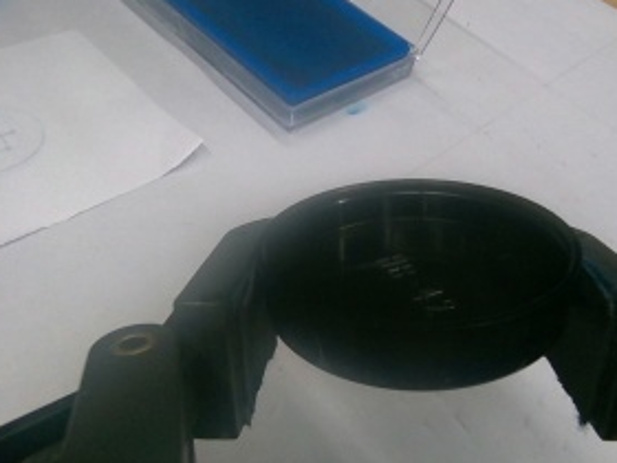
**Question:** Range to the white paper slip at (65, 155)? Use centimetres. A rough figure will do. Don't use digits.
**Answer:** Twenty centimetres.

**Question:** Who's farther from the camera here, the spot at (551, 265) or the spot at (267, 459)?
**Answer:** The spot at (267, 459).

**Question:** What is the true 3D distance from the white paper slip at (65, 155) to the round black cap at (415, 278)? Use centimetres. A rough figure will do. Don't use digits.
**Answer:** Sixteen centimetres.

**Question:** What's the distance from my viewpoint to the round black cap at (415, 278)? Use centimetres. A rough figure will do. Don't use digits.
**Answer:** Eight centimetres.

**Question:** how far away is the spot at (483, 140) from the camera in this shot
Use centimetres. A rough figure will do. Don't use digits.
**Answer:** Twenty-three centimetres.

